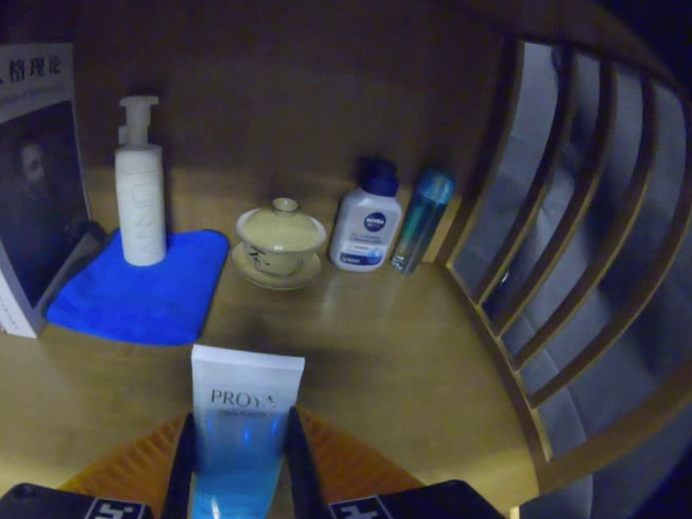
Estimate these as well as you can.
What's the camera's distance to the countertop at pixel 394,371, in millimeters?
Answer:
263 millimetres.
What's the camera's distance to the slim teal bottle at pixel 422,219, in millimeters?
Answer:
361 millimetres.
What's the camera's distance to the white pump bottle at pixel 141,188, in millimeters?
Answer:
239 millimetres.
What's the camera's distance to the blue cloth at pixel 143,293, in millimeters?
Answer:
236 millimetres.
What's the camera's distance to the tube at pixel 238,455, in millimeters?
Answer:
113 millimetres.
What's the camera's distance to the lidded cup at pixel 281,233, in millimeters?
Answer:
280 millimetres.
Guess how far pixel 157,169 is from the lens. Use millimeters.
Answer:
245 millimetres.
Is it the case that the saucer at pixel 277,275 lies farther from the camera than pixel 404,383? Answer yes or no.
Answer:
Yes.
